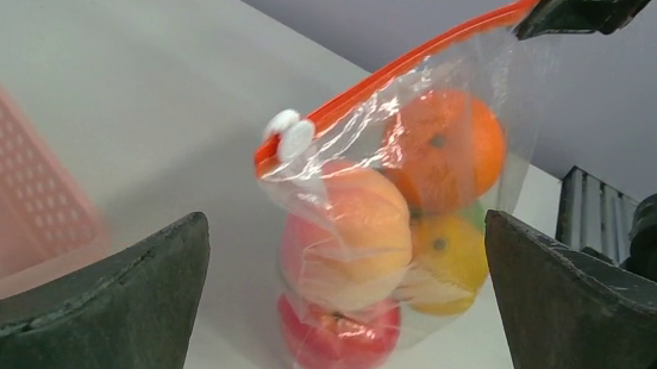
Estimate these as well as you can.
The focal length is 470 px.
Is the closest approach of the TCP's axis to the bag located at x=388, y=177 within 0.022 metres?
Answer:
No.
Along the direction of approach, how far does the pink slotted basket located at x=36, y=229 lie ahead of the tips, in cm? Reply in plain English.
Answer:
The along-axis distance from the fingertips to the pink slotted basket located at x=36, y=229 works out to 8.6 centimetres.
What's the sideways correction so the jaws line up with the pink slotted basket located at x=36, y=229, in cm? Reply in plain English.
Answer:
The side-to-side move that centers the gripper on the pink slotted basket located at x=36, y=229 is 21.1 centimetres to the left.
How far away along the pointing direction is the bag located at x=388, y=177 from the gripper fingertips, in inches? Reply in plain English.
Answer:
Along the tool axis, the bag located at x=388, y=177 sits beyond the tool tip by 1.7 inches.
